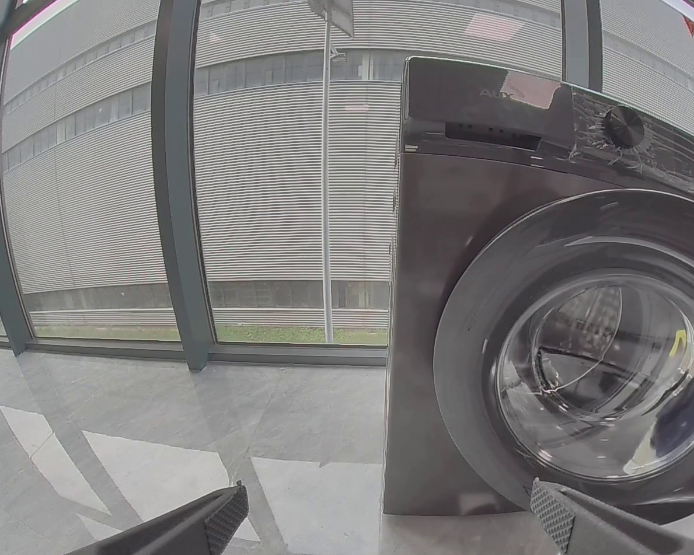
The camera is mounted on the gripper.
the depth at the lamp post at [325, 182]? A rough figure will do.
Roughly 1.11 meters from the viewpoint.

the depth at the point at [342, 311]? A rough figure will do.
Roughly 1.24 meters from the viewpoint.

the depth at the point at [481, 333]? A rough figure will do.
Roughly 0.38 meters from the viewpoint.

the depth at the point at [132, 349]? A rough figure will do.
Roughly 1.31 meters from the viewpoint.

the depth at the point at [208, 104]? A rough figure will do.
Roughly 1.08 meters from the viewpoint.

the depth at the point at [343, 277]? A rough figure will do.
Roughly 1.20 meters from the viewpoint.

